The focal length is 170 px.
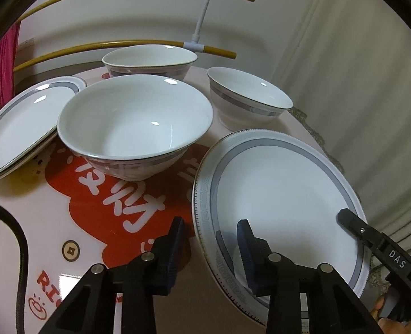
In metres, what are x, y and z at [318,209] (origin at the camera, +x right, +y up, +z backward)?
(0.113, -0.041, -0.146)

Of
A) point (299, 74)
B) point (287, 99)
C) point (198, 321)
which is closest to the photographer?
point (198, 321)

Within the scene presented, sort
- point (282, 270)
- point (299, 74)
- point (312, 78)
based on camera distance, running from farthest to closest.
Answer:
point (299, 74), point (312, 78), point (282, 270)

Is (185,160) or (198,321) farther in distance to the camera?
(185,160)

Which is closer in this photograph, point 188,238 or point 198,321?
point 198,321

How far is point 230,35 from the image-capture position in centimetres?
113.4

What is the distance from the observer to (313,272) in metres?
0.060

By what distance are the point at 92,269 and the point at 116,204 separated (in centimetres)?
7.4

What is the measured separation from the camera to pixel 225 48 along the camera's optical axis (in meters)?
1.228

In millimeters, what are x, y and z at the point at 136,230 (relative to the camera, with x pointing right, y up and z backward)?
(-53, -47, -120)

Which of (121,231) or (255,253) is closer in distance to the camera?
(255,253)

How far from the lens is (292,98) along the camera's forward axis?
1.063m

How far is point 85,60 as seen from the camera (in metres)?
1.060

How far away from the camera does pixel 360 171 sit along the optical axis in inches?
22.71

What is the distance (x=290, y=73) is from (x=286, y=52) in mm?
283

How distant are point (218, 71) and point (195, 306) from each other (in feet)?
0.943

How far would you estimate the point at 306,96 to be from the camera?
37.38 inches

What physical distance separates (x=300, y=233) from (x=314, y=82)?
111.9 centimetres

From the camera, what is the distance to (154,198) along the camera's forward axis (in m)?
0.143

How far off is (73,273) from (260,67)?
1713 millimetres

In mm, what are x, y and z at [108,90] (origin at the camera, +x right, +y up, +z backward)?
(-109, 87, -162)

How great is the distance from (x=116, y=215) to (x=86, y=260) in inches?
1.74

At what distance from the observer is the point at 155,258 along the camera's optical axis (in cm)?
7.2
